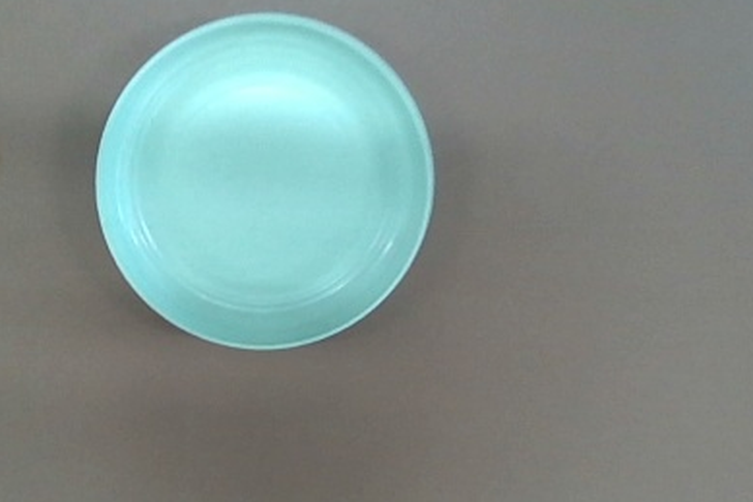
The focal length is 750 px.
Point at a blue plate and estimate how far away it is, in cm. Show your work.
Location: (264, 183)
Edge pixels: (97, 181), (432, 181)
Size in pixels = 432 - 97 = 335 px
True size ≈ 19.6 cm
Distance from the camera = focal length × true size / size in pixels = 750 × 19.6 / 335 = 43.9 cm
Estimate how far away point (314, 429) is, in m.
0.527
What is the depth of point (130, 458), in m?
0.532
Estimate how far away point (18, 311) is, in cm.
48.9
